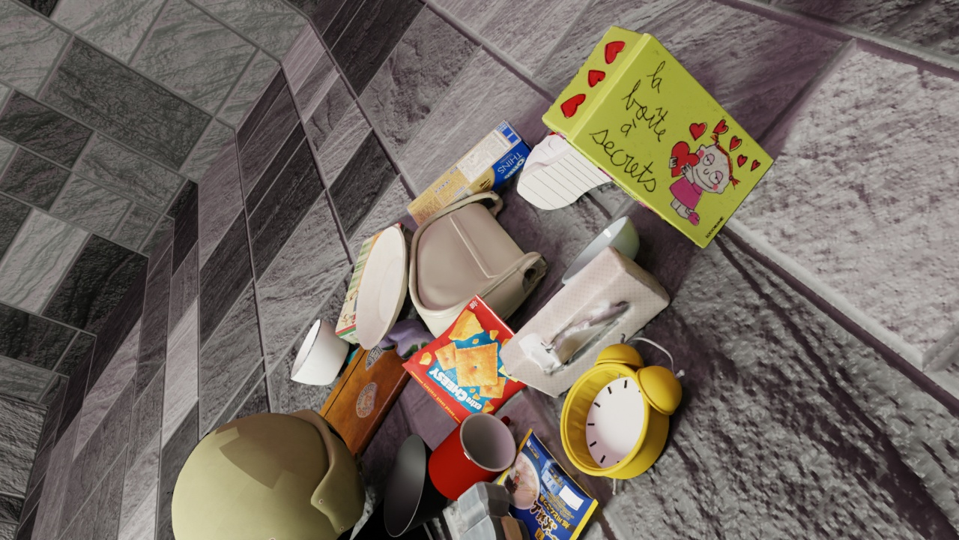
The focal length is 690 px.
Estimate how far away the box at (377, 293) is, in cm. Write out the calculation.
Opposite edges: (399, 222), (361, 346)
True size: about 22.2 cm
Size in pixels = sqrt((399 - 361)^2 + (346 - 222)^2) = 130 px
Depth = focal length * true size / size in pixels = 690 * 22.2 / 130 = 117.8 cm
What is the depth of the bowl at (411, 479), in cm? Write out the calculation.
Opposite edges: (412, 434), (411, 530)
True size: about 12.0 cm
Size in pixels = sqrt((412 - 411)^2 + (530 - 434)^2) = 96 px
Depth = focal length * true size / size in pixels = 690 * 12.0 / 96 = 86.2 cm
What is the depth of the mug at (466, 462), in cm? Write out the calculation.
Opposite edges: (505, 423), (438, 491)
True size: about 11.3 cm
Size in pixels = sqrt((505 - 438)^2 + (491 - 423)^2) = 95 px
Depth = focal length * true size / size in pixels = 690 * 11.3 / 95 = 82.1 cm
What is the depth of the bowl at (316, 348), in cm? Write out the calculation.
Opposite edges: (329, 323), (299, 382)
True size: about 11.6 cm
Size in pixels = sqrt((329 - 299)^2 + (382 - 323)^2) = 66 px
Depth = focal length * true size / size in pixels = 690 * 11.6 / 66 = 121.3 cm
